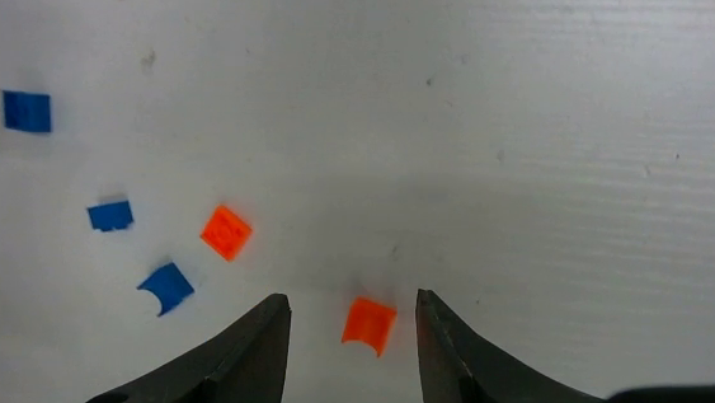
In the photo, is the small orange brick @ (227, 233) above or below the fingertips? above
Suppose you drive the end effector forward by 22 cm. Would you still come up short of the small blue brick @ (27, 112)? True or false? false
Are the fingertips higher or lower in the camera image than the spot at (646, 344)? higher
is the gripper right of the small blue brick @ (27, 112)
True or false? true
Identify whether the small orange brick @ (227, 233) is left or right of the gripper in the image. left
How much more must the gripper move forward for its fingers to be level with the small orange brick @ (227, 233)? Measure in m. 0.048
